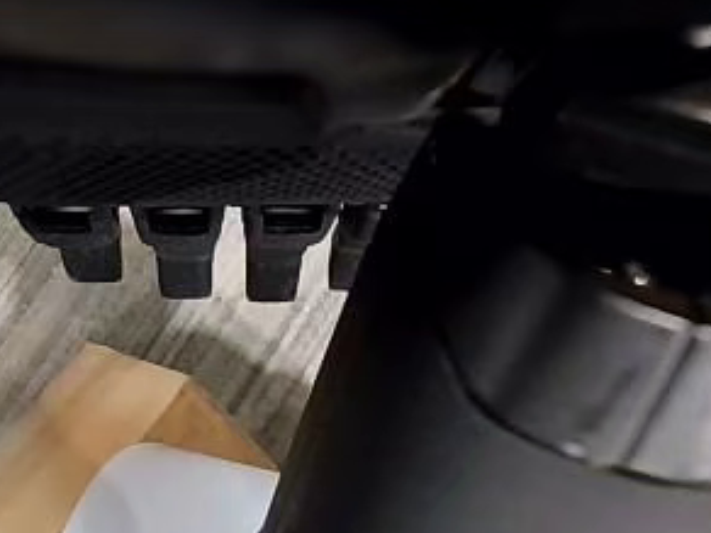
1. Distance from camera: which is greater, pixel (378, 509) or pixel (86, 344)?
pixel (86, 344)
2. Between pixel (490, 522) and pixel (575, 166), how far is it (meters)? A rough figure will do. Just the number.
0.03
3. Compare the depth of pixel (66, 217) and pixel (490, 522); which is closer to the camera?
pixel (490, 522)
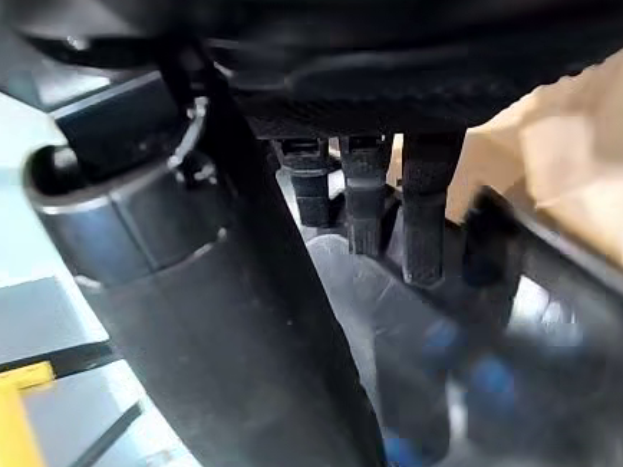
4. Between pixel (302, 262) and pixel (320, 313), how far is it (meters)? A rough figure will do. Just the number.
0.01
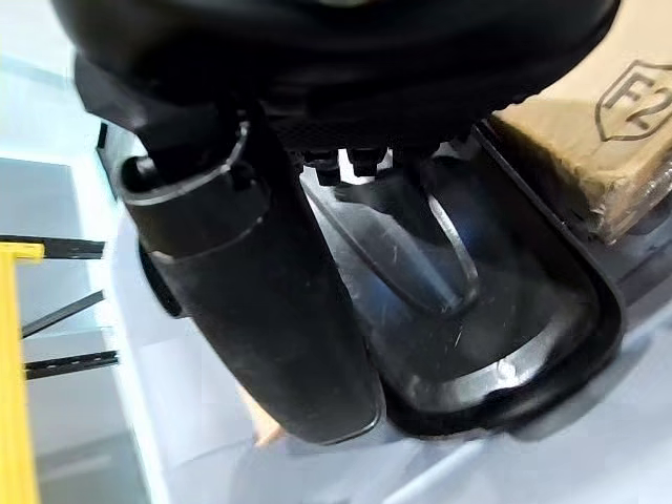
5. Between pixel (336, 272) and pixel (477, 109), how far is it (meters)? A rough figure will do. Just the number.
0.04
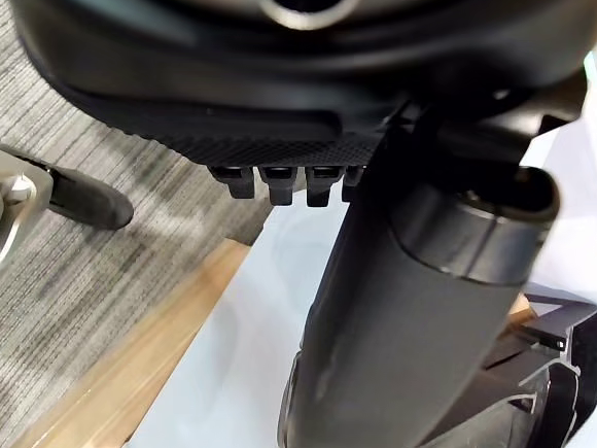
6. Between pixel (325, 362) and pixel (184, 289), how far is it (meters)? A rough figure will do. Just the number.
0.48
